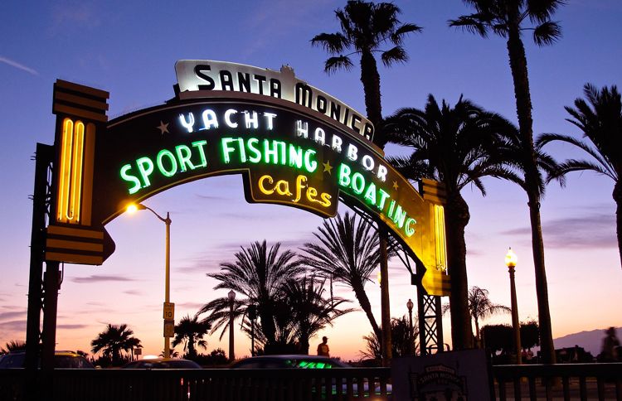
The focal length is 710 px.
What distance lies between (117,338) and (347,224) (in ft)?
113

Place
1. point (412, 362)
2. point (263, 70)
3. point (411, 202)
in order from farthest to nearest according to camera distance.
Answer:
point (411, 202)
point (263, 70)
point (412, 362)

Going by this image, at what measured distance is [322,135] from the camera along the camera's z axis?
14.4 metres

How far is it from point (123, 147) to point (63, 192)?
1349 millimetres

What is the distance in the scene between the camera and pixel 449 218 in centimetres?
2255

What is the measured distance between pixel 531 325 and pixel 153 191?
2569 inches

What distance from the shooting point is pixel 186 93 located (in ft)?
41.2

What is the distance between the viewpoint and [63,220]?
1071cm

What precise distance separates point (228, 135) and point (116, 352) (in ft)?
172

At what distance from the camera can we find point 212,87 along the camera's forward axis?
13.0 m

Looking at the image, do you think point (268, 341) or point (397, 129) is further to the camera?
point (268, 341)

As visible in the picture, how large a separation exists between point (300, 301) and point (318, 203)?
77.5ft

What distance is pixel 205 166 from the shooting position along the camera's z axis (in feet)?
41.0

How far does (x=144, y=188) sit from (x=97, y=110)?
146 centimetres

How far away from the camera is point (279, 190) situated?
13.4 metres

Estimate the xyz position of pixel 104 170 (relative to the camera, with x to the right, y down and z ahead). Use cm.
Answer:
(-330, -49, 1145)

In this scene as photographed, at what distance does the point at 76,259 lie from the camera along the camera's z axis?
1061 cm

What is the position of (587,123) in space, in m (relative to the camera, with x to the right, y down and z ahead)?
(10.49, -2.91, 27.08)

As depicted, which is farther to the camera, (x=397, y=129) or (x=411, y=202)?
(x=397, y=129)

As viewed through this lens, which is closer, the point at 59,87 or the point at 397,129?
the point at 59,87

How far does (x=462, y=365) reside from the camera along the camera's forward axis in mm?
5586

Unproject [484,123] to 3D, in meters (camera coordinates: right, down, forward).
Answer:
(5.77, -2.55, 23.72)

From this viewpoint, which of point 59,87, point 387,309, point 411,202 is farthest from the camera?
point 387,309
